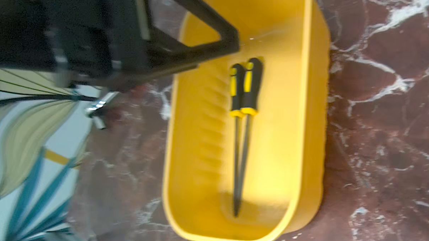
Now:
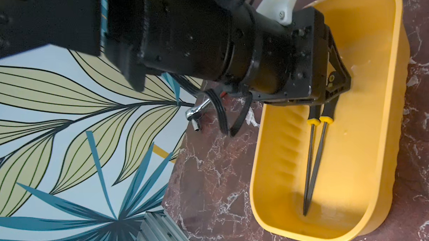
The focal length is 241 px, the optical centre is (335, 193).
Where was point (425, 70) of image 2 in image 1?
[346, 56]
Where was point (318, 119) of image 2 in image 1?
[240, 110]
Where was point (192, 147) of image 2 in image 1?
[99, 150]
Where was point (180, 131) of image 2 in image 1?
[83, 132]
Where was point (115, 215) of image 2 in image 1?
[1, 240]
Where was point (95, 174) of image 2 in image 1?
out of view
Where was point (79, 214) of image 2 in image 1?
out of view
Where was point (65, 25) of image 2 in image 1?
moved
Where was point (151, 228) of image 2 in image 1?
out of view
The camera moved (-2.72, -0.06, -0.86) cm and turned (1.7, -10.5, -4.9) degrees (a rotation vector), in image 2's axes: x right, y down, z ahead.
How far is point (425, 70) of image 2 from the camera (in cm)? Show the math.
In image 1: (346, 56)
Lens distortion: small, but non-square pixels can throw off triangulation
Depth ~ 25.7 cm
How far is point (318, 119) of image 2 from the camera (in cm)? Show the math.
In image 1: (240, 110)
Lens distortion: small, but non-square pixels can throw off triangulation
Depth ~ 31.9 cm
